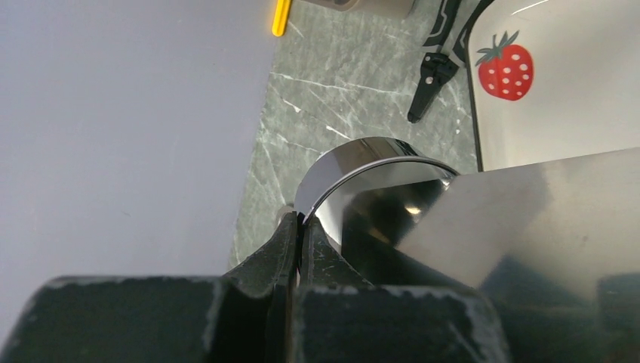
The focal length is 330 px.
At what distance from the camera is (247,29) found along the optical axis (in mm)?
502

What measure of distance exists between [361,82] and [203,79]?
24.4 centimetres

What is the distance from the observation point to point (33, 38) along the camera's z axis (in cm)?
35.5

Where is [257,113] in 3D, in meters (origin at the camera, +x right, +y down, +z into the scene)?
(-0.111, -0.127, 0.590)

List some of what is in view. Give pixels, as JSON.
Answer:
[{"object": "shiny ring", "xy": [370, 151]}]

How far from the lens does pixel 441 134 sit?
0.361 metres

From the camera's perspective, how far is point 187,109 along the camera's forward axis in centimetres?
50.5

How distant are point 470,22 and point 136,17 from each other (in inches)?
15.35

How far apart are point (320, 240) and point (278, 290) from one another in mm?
41

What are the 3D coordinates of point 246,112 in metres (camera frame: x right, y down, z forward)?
(-0.129, -0.126, 0.576)

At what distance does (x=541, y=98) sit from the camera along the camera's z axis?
0.947ft

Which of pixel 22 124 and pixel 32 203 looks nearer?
pixel 22 124

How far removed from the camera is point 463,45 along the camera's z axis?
0.324 metres

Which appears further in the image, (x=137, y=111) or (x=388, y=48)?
(x=137, y=111)

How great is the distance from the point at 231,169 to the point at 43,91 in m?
0.297

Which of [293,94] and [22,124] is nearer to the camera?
[22,124]

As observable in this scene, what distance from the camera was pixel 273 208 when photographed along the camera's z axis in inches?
23.45

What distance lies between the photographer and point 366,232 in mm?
153
